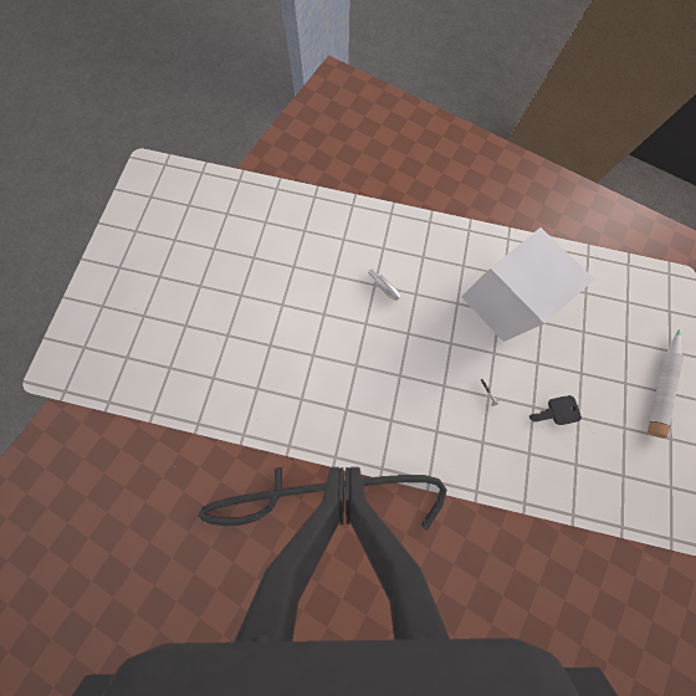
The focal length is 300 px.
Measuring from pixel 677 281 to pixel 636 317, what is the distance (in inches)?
2.37

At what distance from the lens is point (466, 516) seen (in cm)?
23.6

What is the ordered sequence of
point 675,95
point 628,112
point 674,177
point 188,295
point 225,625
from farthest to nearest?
point 674,177
point 628,112
point 675,95
point 188,295
point 225,625

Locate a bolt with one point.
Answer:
(490, 393)

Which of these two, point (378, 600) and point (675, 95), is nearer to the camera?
point (378, 600)

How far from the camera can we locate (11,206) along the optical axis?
3.843 ft

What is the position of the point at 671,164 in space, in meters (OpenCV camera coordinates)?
(1.348, -0.763, 1.237)

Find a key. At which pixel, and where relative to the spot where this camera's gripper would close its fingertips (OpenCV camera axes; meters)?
[559,412], offset (0.181, -0.012, 0.100)

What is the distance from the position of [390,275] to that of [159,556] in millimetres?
296

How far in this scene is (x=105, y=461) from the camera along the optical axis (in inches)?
9.42

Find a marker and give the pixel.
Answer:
(666,389)

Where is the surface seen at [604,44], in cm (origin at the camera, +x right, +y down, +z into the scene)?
(76.5, -90.6, 88.7)

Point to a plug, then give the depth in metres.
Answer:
(384, 285), 0.267 metres

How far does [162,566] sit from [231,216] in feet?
0.987

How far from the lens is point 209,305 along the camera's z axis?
270mm

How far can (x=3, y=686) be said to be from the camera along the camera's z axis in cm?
20.6

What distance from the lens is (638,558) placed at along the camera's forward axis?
23.2cm

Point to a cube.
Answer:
[527,286]

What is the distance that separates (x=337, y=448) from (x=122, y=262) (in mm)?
260

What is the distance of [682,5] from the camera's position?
0.763m

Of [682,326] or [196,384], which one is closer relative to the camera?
[196,384]

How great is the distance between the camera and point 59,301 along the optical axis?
109.1cm
